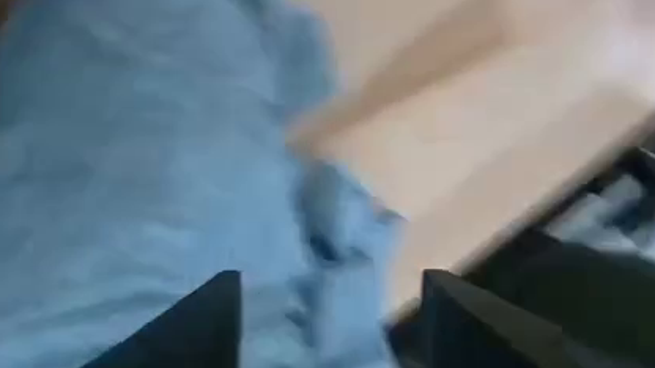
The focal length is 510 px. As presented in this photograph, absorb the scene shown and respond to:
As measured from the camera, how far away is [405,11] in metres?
0.23

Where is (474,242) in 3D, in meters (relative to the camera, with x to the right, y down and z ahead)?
(0.087, 0.035, 0.309)

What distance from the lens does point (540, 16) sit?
26.2 centimetres

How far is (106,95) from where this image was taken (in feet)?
0.47

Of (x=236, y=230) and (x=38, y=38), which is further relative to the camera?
(x=236, y=230)

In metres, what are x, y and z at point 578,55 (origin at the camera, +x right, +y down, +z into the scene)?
(0.134, -0.068, 0.286)

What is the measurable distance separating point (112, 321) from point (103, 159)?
4.7 centimetres

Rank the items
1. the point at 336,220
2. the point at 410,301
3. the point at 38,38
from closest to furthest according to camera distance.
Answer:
the point at 38,38
the point at 336,220
the point at 410,301

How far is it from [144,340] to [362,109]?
179 mm

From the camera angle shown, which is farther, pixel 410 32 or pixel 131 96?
pixel 410 32

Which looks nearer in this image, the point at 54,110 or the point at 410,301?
the point at 54,110

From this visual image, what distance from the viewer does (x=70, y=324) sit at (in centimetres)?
13.4

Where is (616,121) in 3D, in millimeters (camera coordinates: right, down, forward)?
(175, -37, 325)

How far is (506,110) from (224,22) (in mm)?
172

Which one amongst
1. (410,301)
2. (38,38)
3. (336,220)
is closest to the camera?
(38,38)

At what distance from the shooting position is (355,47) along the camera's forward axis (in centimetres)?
22.1

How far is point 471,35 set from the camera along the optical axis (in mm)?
247

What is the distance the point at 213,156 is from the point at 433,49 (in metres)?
0.13

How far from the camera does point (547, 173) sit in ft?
1.03

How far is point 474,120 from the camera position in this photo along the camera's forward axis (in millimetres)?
270

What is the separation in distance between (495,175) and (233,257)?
0.18 metres

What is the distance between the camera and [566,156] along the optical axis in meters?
0.32

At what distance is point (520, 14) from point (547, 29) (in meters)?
0.02
